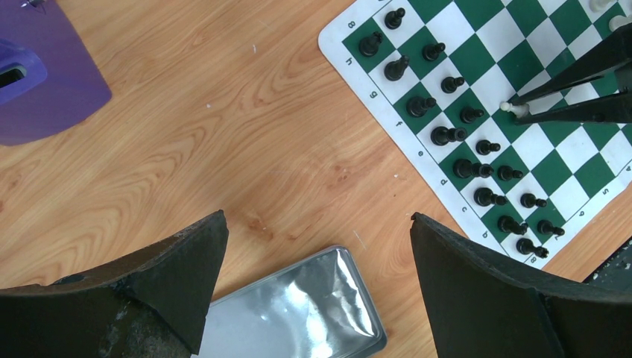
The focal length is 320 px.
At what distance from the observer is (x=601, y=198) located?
351 mm

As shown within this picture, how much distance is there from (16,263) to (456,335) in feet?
1.127

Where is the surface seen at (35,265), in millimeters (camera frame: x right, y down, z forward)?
(-243, 71, 271)

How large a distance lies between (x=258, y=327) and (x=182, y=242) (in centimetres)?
23.3

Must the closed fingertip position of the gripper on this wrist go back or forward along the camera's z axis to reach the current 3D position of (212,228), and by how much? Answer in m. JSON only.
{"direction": "back", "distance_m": 0.022}

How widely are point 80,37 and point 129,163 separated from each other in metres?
0.108

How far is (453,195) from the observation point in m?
0.324

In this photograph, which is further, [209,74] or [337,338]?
[337,338]

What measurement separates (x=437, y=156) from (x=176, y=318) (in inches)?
11.00

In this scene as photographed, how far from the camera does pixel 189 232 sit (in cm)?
11.3

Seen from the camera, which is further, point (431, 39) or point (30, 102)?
point (431, 39)

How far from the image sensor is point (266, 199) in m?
0.296

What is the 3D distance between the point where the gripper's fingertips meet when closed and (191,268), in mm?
61

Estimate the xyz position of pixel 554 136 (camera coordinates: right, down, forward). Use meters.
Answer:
(0.245, -0.048, 0.335)

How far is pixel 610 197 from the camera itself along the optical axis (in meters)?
0.353

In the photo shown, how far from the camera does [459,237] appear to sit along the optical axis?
11.3cm

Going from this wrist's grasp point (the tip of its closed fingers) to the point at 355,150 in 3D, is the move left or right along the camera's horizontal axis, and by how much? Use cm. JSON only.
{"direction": "right", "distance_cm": 3.3}

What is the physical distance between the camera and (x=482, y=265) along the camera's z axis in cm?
8.8

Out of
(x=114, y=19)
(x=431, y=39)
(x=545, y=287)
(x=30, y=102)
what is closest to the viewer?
(x=545, y=287)

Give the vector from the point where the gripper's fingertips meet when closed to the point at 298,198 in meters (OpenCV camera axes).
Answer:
(-0.020, -0.002, 0.152)

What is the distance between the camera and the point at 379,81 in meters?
0.301

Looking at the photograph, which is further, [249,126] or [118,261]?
[249,126]

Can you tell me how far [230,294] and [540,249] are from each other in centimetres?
30.4

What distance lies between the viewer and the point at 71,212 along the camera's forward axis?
0.891ft

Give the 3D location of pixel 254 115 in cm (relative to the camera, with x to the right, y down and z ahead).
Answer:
(-6.0, -5.9, 28.8)

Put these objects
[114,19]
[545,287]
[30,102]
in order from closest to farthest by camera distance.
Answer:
[545,287], [30,102], [114,19]

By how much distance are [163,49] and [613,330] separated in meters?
0.315
